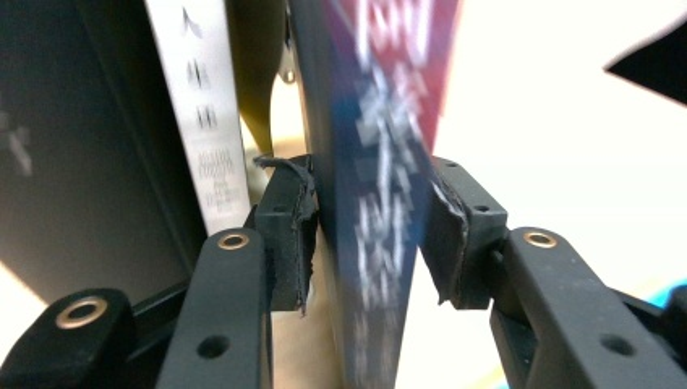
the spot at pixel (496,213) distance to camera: 0.077 meters
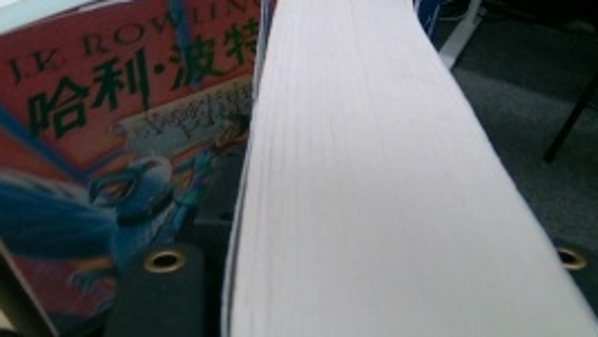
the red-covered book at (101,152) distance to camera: 0.209 meters
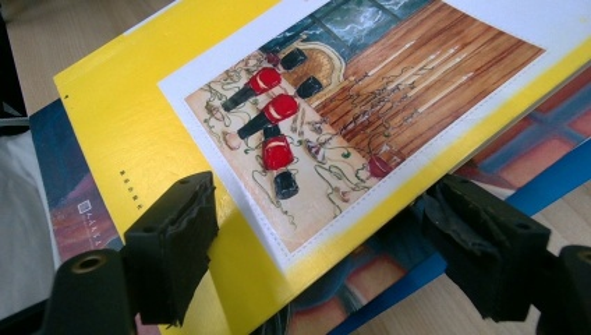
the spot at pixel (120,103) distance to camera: 0.122 meters
